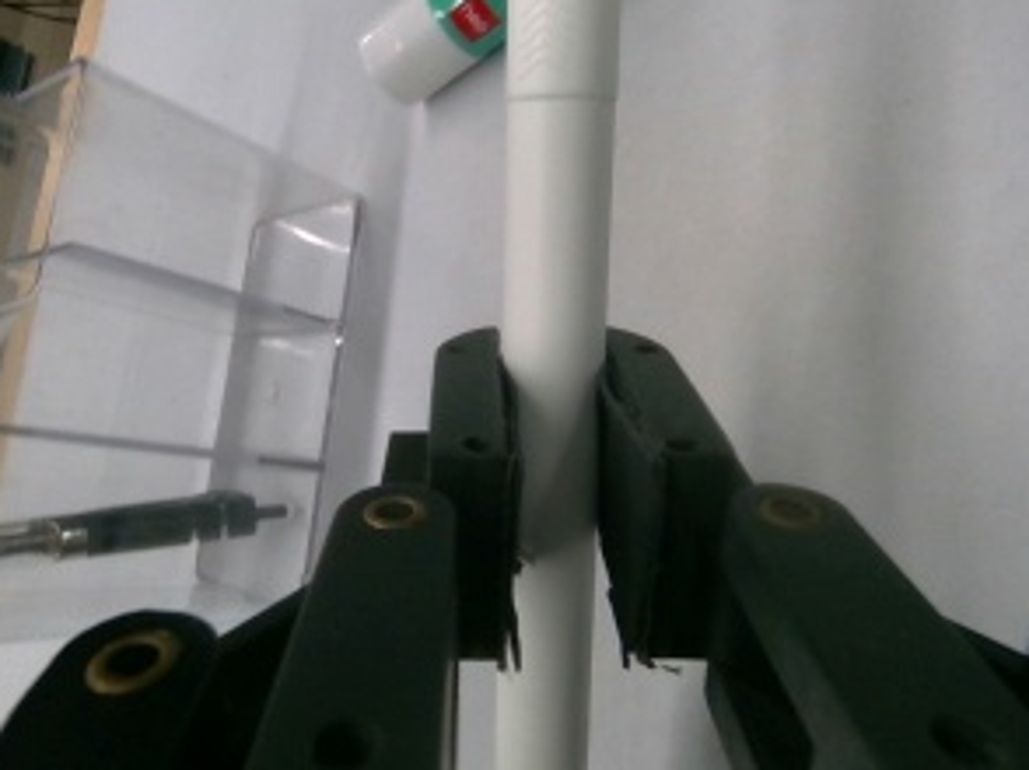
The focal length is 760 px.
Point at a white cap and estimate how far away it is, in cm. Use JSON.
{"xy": [418, 61], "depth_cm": 20.2}
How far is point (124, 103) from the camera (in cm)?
17.6
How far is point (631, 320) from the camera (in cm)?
16.6
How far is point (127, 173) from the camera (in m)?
0.174
